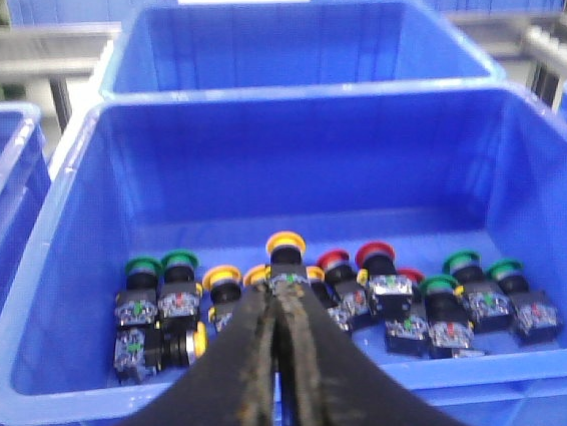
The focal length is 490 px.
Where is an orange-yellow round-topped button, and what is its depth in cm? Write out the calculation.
Pixel: (284, 238)
Endpoints: (266, 243), (304, 242)
Apparent size = √((304 - 266)² + (243 - 242)²) = 38 px
True size ≈ 3.7 cm
Distance = focal length · true size / apparent size = 490 · 3.7 / 38 = 47.7 cm
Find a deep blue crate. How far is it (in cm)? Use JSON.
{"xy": [437, 169], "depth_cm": 55.6}
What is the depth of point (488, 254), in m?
0.53
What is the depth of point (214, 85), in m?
0.82
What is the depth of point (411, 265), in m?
0.52
